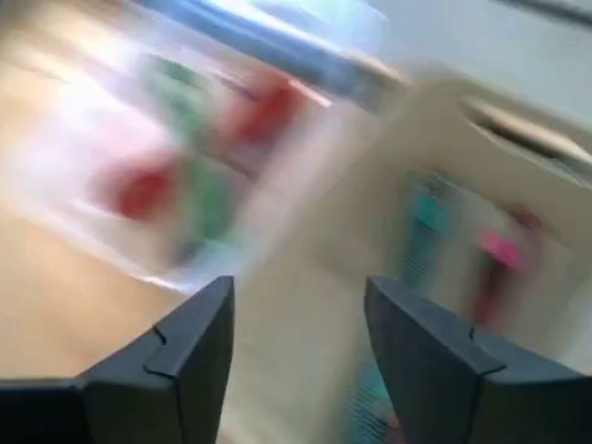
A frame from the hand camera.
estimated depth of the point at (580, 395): 2 in
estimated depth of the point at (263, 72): 13 in
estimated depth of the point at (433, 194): 10 in
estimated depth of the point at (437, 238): 10 in
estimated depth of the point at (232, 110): 12 in
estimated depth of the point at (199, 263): 10 in
